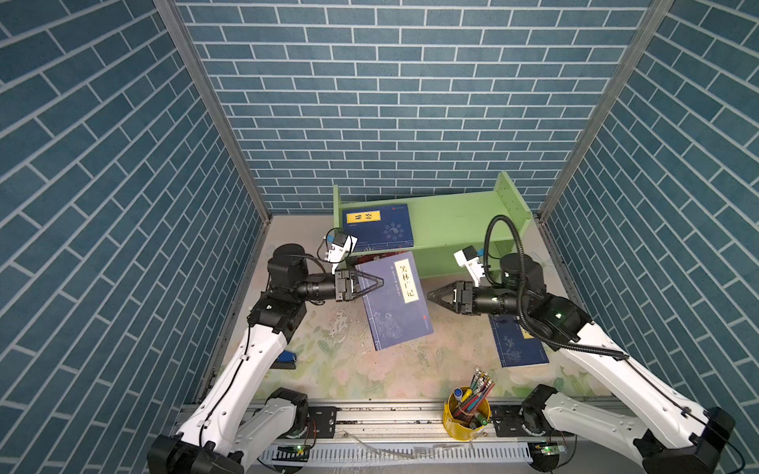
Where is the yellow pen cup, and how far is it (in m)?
(466, 411), 0.690 m
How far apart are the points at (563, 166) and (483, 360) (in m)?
0.773
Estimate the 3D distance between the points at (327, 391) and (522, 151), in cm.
101.2
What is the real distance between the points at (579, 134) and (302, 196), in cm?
105.8
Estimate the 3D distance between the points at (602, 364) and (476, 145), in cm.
78.9
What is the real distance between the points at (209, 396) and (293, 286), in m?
0.207
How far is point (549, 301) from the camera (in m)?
0.531
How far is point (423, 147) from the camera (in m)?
1.038
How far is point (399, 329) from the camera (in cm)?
62.9
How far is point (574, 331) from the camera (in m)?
0.478
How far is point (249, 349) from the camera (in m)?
0.476
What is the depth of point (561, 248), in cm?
118.5
